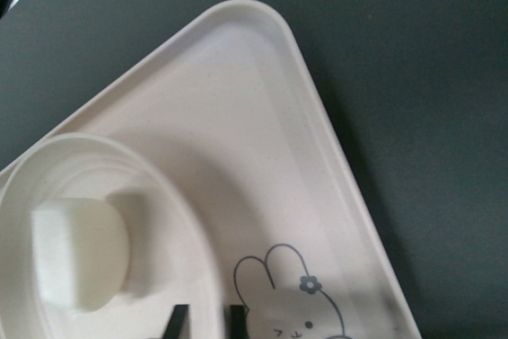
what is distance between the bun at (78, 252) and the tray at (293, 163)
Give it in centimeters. 11.9
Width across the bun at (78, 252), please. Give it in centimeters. 5.1
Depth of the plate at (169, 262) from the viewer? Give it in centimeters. 20.4
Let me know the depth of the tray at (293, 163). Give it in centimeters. 17.0
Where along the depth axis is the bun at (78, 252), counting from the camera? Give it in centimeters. 18.1
